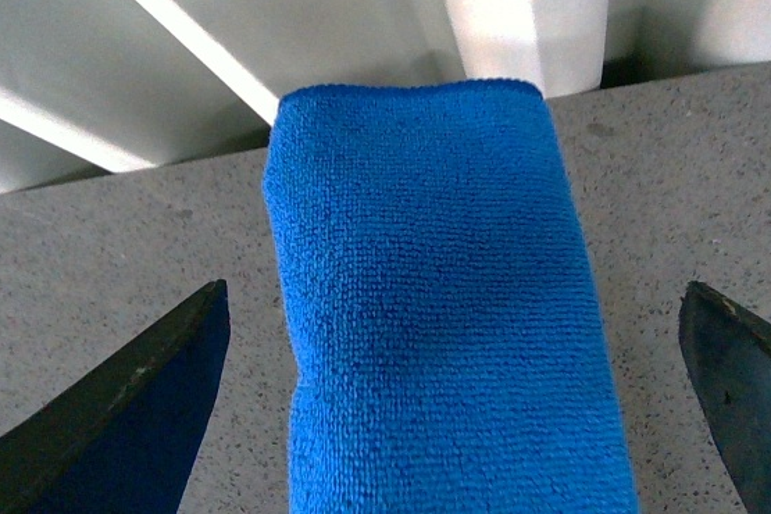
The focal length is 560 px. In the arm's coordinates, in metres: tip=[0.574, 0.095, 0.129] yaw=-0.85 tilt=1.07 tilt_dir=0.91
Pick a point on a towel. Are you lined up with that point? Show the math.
Towel: pixel (454, 389)
Spot straight below the gripper: (495, 374)
Error right in the image ≈ -0.012 m
Error up in the image ≈ -0.004 m
Image right, in the arm's axes = (cos(yaw), sin(yaw)) = (cos(-0.85), sin(-0.85)) = (0.660, -0.751)
Image up, in the arm's axes = (-sin(yaw), cos(yaw)) = (0.751, 0.660)
Move = error right × image right + error up × image up = -0.012 × (0.660, -0.751) + (-0.004) × (0.751, 0.660) = (-0.011, 0.006) m
New position = tip + move = (0.574, 0.095) + (-0.011, 0.006) = (0.563, 0.101) m
Length of the move = √((-0.011)² + 0.006²) = 0.013 m
Lined up (within 0.02 m)? 0.013 < 0.02, so yes
